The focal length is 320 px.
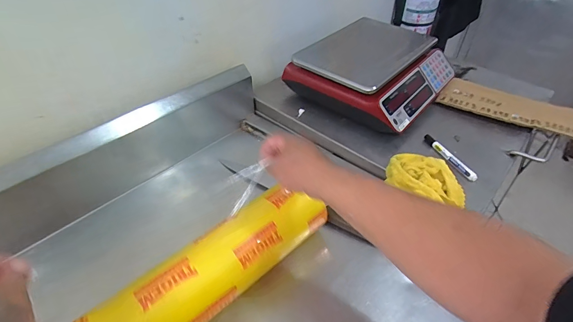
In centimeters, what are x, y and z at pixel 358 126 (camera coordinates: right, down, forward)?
(16.5, -8.0, 74.3)

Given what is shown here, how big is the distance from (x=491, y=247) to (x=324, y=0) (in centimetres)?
84.3

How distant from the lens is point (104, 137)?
1.989ft

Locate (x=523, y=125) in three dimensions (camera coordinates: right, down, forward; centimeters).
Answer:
(54.1, -8.1, 74.1)

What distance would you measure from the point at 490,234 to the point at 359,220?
0.426ft

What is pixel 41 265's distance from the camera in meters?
0.527

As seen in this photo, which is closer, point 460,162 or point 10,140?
point 10,140

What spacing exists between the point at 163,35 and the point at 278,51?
35.5cm

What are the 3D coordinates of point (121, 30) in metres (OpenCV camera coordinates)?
(-0.304, -0.242, 0.598)

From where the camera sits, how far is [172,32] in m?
0.656

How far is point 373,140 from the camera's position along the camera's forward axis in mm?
718

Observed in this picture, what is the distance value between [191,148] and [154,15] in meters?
0.298

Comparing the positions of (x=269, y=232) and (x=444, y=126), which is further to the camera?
(x=444, y=126)

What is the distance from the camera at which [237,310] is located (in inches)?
19.72

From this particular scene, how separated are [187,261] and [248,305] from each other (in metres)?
0.130

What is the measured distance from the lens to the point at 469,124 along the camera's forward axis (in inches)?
29.69

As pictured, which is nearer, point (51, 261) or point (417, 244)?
point (417, 244)

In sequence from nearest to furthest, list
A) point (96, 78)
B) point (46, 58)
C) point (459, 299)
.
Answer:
point (459, 299), point (46, 58), point (96, 78)

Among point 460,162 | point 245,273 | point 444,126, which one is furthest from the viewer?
point 444,126

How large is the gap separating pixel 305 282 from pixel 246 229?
0.135m

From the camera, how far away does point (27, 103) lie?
20.54 inches

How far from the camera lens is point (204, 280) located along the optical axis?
441 mm

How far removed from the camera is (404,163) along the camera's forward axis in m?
0.624
